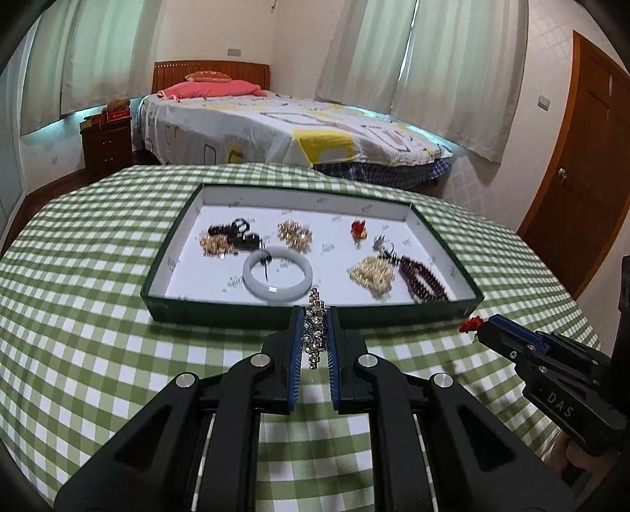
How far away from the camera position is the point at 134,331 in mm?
155

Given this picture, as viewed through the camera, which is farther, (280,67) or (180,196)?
(280,67)

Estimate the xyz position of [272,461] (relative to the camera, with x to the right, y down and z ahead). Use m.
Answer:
(-0.027, 0.130, 0.109)

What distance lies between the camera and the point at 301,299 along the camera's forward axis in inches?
8.70

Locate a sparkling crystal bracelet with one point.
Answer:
(314, 335)

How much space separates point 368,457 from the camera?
0.118 meters

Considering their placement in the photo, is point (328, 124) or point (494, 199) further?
point (494, 199)

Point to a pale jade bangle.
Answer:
[278,279]

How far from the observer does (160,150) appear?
1171mm

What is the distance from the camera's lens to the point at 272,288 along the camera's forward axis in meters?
0.215

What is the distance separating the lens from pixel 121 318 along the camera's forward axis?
6.28 inches

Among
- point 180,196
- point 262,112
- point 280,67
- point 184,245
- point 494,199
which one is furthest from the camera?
point 280,67

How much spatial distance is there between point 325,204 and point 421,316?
0.700 ft

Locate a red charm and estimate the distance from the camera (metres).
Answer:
(359,229), 0.319 metres

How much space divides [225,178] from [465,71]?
1715 millimetres

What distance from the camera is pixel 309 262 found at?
252 millimetres

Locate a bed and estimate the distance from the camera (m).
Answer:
[276,126], 0.545 m

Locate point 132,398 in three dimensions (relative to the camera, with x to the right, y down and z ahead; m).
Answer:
(-0.132, 0.103, 0.113)

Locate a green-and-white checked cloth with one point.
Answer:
(99, 335)

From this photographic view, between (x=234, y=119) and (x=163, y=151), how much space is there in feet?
2.735

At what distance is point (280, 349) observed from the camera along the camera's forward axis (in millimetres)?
84

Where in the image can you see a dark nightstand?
[106,146]

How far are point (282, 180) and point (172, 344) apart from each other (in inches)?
13.43
